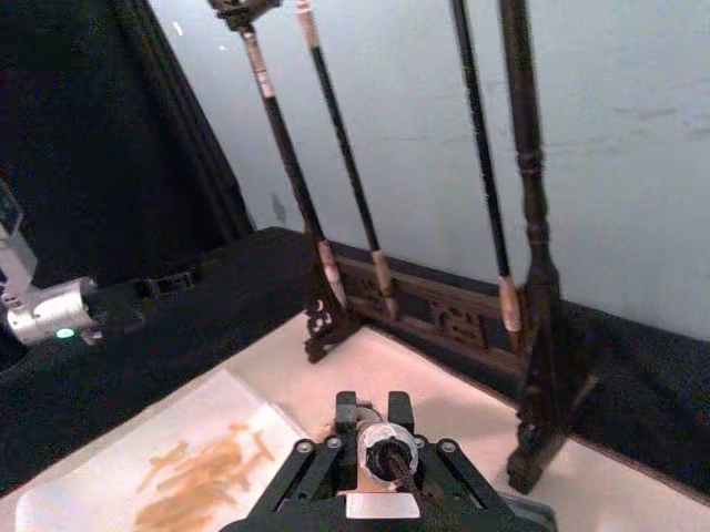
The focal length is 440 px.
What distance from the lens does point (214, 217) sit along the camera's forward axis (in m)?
1.099

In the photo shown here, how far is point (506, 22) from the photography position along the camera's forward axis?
0.631 feet

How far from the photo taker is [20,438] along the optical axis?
53.2cm

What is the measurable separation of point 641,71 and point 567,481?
279 millimetres

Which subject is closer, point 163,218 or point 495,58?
point 495,58

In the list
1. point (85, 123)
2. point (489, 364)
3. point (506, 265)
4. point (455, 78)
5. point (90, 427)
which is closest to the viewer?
point (506, 265)

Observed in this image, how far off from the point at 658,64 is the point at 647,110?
0.098ft

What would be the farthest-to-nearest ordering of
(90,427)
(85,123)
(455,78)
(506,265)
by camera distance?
(85,123)
(90,427)
(455,78)
(506,265)

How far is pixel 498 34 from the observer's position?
1.204ft

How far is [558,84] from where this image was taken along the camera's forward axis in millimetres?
345

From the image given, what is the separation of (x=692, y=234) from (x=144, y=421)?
545 mm

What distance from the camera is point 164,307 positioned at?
0.771 m

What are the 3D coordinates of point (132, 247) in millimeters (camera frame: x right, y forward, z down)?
(-517, 1024, -44)

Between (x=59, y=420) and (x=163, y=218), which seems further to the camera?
(x=163, y=218)

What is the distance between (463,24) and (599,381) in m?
0.263

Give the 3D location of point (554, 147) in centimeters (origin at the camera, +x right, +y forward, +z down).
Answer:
(17.4, 37.5, -10.2)

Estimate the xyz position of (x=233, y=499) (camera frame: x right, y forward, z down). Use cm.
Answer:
(-9.4, 34.4, 18.5)

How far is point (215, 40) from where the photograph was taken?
79.4 cm

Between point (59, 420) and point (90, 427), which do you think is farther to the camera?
point (59, 420)

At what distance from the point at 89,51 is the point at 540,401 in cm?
107.7

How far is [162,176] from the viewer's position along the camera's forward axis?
1.034m

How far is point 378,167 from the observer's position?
59.0cm

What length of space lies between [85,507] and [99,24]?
95.0cm
